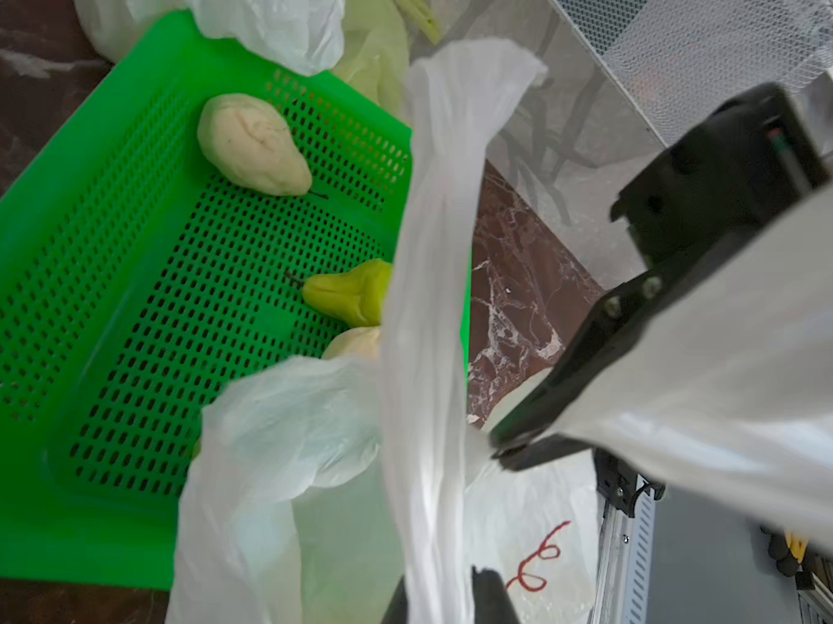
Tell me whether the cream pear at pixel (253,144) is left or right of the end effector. left
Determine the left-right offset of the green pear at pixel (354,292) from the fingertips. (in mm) 81 millimetres to the left
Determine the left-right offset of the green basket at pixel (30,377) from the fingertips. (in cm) 22 centimetres to the left
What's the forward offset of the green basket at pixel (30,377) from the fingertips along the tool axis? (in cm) 13 centimetres
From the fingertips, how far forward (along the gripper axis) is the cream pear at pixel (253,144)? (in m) 0.31 metres
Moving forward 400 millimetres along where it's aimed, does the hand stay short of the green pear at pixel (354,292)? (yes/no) no
